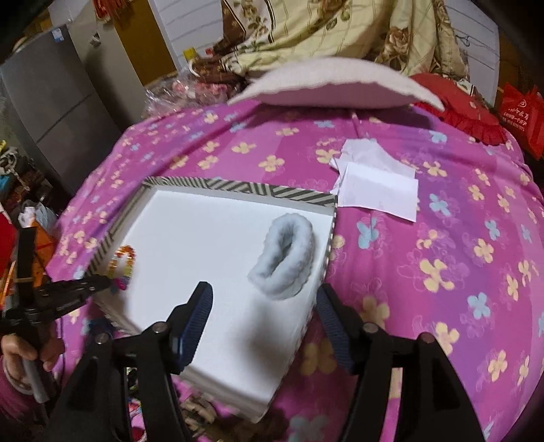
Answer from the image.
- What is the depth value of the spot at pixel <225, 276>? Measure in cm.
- about 23 centimetres
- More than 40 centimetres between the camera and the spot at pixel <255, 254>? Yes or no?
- no
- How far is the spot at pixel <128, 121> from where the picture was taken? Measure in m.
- about 1.30 metres
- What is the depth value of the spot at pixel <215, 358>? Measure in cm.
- about 18 centimetres
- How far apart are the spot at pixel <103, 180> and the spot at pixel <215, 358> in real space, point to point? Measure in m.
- about 0.64 metres
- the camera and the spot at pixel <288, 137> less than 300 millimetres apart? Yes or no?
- no
